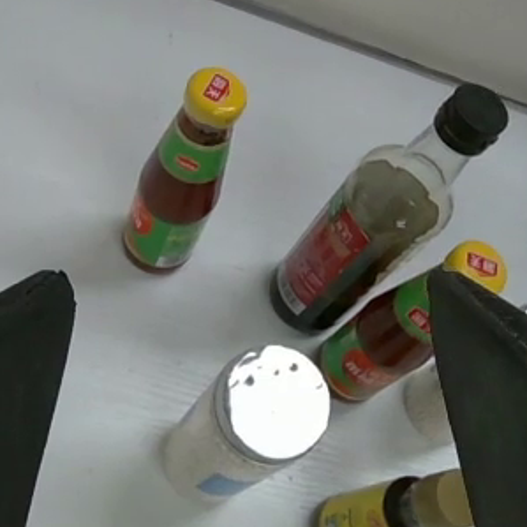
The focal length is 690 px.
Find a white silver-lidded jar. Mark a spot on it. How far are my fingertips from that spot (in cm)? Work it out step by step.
Where the fingertips would meet: pixel (248, 284), depth: about 14.9 cm
White silver-lidded jar: pixel (261, 415), depth: about 32.4 cm
Forward = object depth - fingertip depth = 32.4 - 14.9 = 17.5 cm
Right of the fingertips: about -0.1 cm
Down from the fingertips: about 8.0 cm
Total distance = sqrt(forward^2 + right^2 + down^2) = sqrt(17.5^2 + (-0.1)^2 + 8.0^2) = 19.2 cm
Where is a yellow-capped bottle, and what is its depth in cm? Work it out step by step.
Location: (178, 182)
Edges: (152, 153), (219, 187)
Span in pixels = sqrt((219 - 152)^2 + (187 - 153)^2) = 75 px
True span: about 4.4 cm
Depth = focal length * true span / span in pixels = 690 * 4.4 / 75 = 40.5 cm
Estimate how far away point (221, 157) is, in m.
0.40
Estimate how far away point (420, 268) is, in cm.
58.1
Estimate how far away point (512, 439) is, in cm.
10.0
